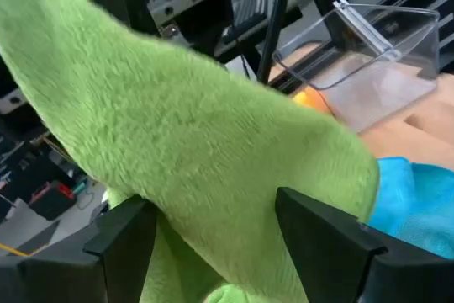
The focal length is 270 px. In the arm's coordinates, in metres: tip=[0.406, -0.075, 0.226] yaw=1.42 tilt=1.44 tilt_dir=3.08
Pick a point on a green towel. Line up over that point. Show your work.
Green towel: at (192, 139)
Where the gripper would land: (221, 201)
Gap right in the image ~ 0.008 m (measured parallel to the ground, though from here the point appears left of the landing spot)
Gap up in the image ~ 0.000 m
Image right, in the arm's axes = (cos(yaw), sin(yaw)) = (cos(1.42), sin(1.42)) = (0.150, 0.989)
Image up, in the arm's axes = (-sin(yaw), cos(yaw)) = (-0.989, 0.150)
Move = gap right * image right + gap up * image up = 0.008 * (0.150, 0.989) + 0.000 * (-0.989, 0.150) = (0.001, 0.008) m
New position = tip + move = (0.406, -0.075) + (0.001, 0.008) = (0.407, -0.067) m
Length of the move = sqrt(0.001**2 + 0.008**2) = 0.008 m
Lined up already (within 0.02 m)? 0.008 < 0.02, so yes
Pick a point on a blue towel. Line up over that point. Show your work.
Blue towel: at (417, 215)
Where the gripper would land: (221, 201)
Gap right in the image ~ 0.091 m
Gap up in the image ~ 0.094 m (measured parallel to the ground, though from here the point appears below the landing spot)
Image right, in the arm's axes = (cos(yaw), sin(yaw)) = (cos(1.42), sin(1.42)) = (0.150, 0.989)
Image up, in the arm's axes = (-sin(yaw), cos(yaw)) = (-0.989, 0.150)
Move = gap right * image right + gap up * image up = 0.091 * (0.150, 0.989) + 0.094 * (-0.989, 0.150) = (-0.079, 0.104) m
New position = tip + move = (0.406, -0.075) + (-0.079, 0.104) = (0.327, 0.029) m
Length of the move = sqrt((-0.079)**2 + 0.104**2) = 0.131 m
Lined up already (within 0.02 m)? 0.131 >= 0.02, so no
